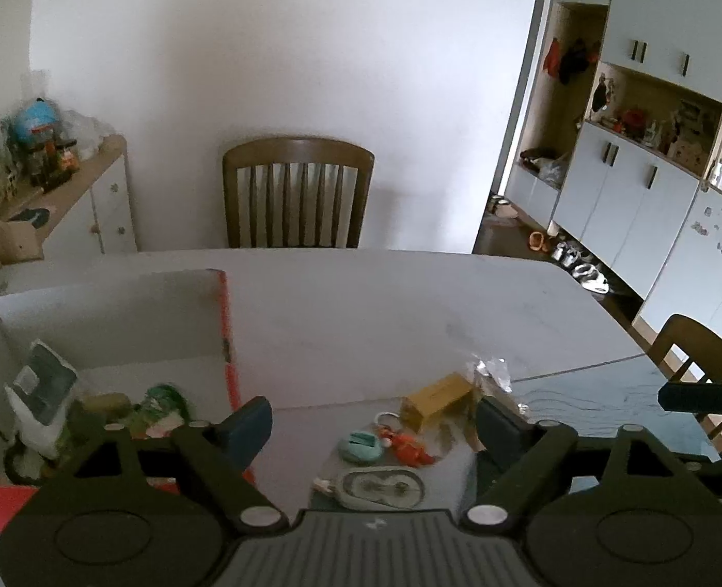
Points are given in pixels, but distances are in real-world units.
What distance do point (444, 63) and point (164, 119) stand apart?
0.863 metres

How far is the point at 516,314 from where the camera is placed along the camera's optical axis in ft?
1.740

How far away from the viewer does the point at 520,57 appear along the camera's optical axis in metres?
1.064

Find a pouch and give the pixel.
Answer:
(42, 379)

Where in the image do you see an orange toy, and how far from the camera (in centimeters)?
(409,446), 31.7 centimeters

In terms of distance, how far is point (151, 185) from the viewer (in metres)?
1.046

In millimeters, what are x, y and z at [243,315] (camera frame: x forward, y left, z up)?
(455, 143, -26)

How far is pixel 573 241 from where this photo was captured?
238.0 cm

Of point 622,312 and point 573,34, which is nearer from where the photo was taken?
point 622,312

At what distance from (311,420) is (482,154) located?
1210 mm

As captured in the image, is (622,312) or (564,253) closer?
(622,312)

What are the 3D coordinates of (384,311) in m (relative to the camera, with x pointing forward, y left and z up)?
(0.497, -0.030, -0.023)

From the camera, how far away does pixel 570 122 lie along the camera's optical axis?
242.0cm

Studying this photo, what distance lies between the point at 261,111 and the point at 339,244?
496mm

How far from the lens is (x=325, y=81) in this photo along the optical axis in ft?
3.314

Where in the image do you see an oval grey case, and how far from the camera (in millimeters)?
(382,489), 286 millimeters

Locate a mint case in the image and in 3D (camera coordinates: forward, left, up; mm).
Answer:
(360,446), at (311, 1, -129)

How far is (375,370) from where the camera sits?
41.2 cm

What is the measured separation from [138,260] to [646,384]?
0.774 meters

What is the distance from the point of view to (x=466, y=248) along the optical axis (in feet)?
4.956

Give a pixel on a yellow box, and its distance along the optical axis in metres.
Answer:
(436, 399), 0.348 metres

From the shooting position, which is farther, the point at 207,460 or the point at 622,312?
the point at 622,312
